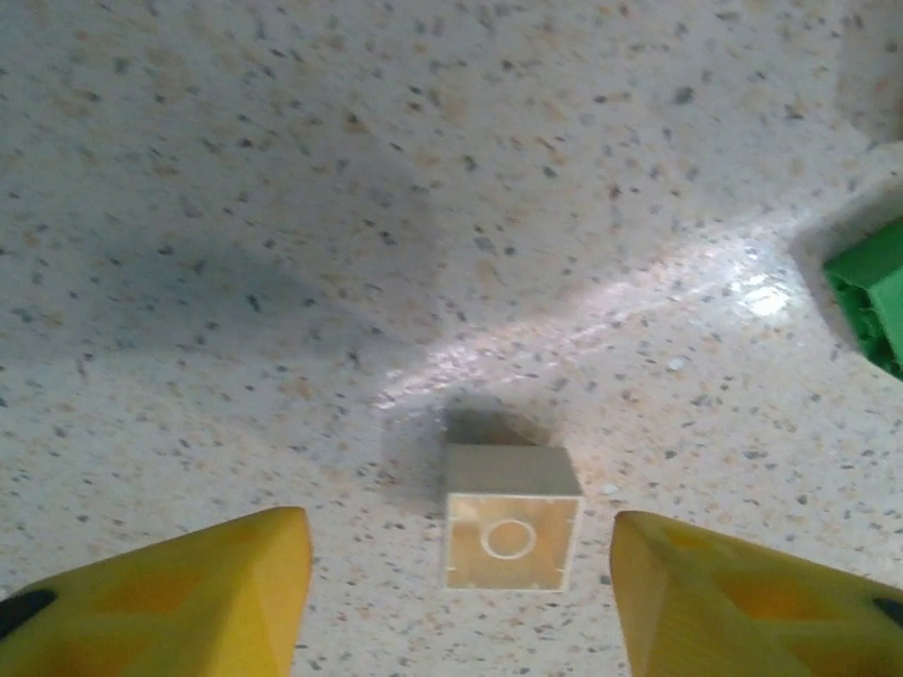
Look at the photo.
Query: Tap the cream brick located at (x=511, y=536) on its side farthest from the green brick located at (x=868, y=296). Does it scoot right or left as the camera sees it?
Result: Right.
Query: For someone behind the camera facing the same way, is the green brick located at (x=868, y=296) on their left-hand side?
Result: No.
Query: Once the picture is rotated 180 degrees, which would have the smaller top-origin y pixel value, the green brick located at (x=868, y=296) or the cream brick located at (x=511, y=536)?
Result: The cream brick.
